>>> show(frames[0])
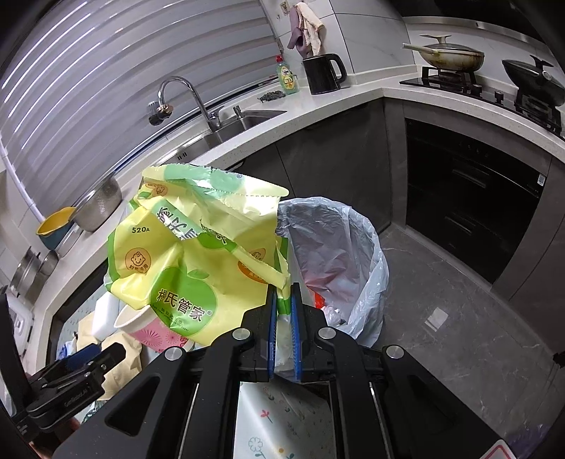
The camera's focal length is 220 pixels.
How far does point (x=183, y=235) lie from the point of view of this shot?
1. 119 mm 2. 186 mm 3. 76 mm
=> 1.
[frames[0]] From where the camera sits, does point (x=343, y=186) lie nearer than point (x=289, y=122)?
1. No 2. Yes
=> 1.
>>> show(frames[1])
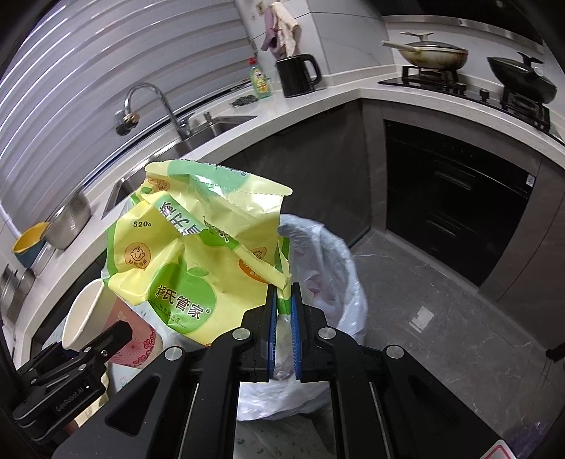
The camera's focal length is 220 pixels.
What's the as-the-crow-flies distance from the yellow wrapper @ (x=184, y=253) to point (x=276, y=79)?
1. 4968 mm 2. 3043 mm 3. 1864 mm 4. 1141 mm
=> 4.
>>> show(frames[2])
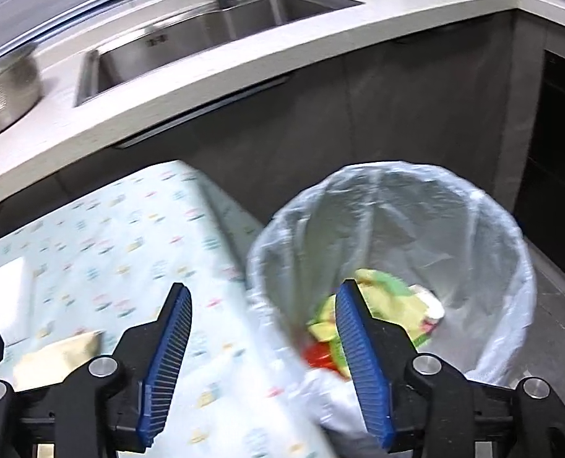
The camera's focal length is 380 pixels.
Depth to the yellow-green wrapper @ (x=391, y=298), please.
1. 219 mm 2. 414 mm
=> 2.
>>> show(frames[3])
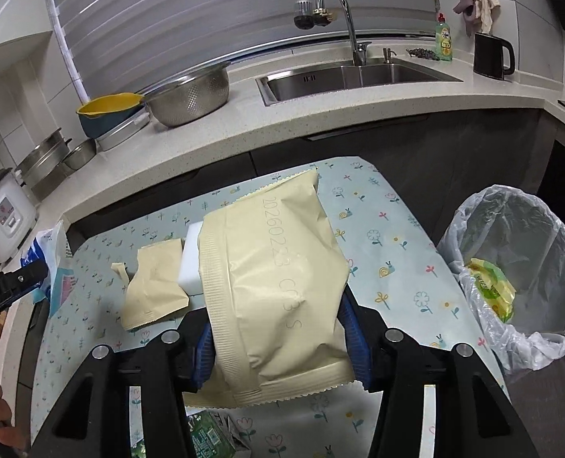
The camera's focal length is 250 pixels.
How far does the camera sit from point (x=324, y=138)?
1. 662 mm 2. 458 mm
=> 2.
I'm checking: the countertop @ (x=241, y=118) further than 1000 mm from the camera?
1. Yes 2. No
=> 2.
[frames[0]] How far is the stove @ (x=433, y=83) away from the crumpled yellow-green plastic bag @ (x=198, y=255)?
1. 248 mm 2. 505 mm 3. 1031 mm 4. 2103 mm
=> 3.
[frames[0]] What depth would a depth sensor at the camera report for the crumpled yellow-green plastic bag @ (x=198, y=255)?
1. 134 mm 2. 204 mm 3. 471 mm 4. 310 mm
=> 1.
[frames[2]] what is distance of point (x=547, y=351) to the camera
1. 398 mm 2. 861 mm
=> 2.
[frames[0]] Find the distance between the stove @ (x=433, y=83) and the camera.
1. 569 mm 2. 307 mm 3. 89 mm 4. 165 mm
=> 1.
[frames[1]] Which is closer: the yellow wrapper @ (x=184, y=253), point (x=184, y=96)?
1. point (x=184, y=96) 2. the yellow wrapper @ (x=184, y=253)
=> 2.
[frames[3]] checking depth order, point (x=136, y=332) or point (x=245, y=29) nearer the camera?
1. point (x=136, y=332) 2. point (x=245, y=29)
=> 1.
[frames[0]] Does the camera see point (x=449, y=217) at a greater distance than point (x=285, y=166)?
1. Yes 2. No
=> 1.
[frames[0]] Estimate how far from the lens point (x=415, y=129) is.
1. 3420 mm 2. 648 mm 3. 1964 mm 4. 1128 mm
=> 2.
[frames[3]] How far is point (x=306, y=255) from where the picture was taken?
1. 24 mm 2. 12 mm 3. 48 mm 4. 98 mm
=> 4.
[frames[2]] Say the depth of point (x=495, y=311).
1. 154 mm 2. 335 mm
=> 2.
